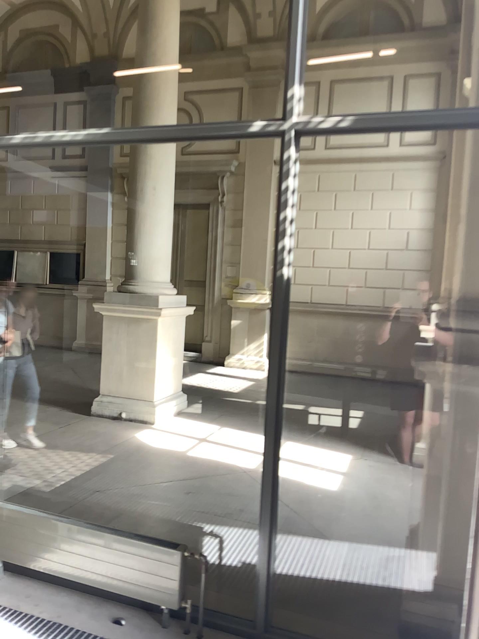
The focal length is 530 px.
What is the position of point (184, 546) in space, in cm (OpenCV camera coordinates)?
(-32, 140, 315)

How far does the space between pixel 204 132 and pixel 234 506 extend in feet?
8.60

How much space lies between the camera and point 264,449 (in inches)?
93.3

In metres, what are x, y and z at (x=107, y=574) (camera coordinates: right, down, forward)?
(-0.64, 1.27, 2.55)

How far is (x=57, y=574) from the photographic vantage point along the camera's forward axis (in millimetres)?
2682

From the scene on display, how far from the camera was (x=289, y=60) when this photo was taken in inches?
92.5

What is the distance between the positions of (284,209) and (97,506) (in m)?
2.57

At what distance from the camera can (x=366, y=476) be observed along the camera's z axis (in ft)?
14.9

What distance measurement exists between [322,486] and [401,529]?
79 centimetres

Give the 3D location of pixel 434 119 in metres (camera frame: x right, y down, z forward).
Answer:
(0.79, -0.77, 2.11)

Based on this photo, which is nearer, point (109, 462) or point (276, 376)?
point (276, 376)

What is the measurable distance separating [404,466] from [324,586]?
2.25 meters

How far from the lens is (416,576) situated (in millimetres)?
2613

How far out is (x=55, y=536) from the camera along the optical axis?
2.64 metres

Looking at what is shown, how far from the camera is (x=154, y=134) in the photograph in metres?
2.54

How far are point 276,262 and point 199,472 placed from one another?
2737 mm

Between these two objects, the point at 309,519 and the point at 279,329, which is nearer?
the point at 279,329

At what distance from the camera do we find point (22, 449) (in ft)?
15.6

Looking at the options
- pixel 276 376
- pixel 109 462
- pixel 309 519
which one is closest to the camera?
pixel 276 376

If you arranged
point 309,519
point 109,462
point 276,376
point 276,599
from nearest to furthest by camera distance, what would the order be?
point 276,376, point 276,599, point 309,519, point 109,462

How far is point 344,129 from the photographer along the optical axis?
224 cm

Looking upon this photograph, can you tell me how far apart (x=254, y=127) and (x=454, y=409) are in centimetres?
159

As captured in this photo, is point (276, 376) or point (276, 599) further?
point (276, 599)
